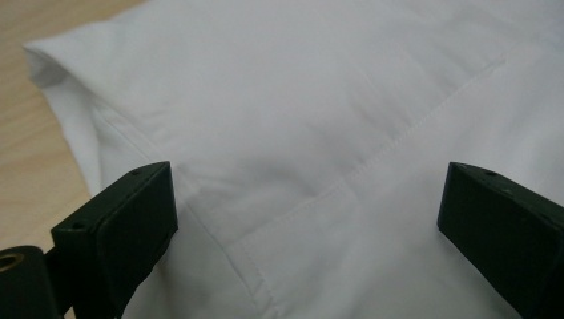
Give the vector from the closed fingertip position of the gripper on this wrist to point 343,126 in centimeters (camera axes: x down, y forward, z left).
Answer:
(-2.2, 1.8, -1.9)

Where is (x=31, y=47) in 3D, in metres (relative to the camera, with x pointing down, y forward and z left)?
(-0.057, 0.146, 0.128)

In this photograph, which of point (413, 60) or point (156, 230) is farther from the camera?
point (413, 60)

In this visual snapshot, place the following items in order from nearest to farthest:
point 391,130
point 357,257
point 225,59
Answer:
point 357,257, point 391,130, point 225,59

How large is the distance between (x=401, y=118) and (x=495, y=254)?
78 millimetres

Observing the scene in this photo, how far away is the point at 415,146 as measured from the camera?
0.13 meters

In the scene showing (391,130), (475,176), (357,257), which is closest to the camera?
(475,176)

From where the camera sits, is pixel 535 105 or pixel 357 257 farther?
pixel 535 105

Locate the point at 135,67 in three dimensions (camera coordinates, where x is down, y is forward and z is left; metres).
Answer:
(-0.047, 0.145, 0.074)

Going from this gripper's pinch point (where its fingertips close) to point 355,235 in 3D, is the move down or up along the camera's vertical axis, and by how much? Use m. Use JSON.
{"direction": "down", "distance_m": 0.021}

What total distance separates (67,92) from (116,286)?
0.11 m

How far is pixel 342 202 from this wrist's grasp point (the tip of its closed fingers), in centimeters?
1.7

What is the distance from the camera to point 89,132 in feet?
0.40

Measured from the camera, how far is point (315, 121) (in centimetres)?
13.0

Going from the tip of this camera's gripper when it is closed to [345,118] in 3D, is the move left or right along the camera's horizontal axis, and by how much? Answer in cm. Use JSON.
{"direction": "right", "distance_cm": 2.0}

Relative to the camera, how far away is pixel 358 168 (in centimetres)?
12.3

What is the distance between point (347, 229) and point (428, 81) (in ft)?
0.32

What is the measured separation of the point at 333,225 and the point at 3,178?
0.14 m

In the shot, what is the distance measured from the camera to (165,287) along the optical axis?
93 mm

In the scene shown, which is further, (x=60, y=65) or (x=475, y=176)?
(x=60, y=65)

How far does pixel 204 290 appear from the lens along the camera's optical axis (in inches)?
3.65

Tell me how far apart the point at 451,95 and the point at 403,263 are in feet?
0.32

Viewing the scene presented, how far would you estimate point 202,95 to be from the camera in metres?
0.14

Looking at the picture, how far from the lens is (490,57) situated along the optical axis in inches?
6.41

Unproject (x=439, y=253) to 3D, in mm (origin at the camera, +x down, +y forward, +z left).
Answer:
(33, 103, -56)

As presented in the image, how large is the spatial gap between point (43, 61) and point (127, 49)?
40 mm

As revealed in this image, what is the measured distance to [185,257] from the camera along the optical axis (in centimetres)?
9.6
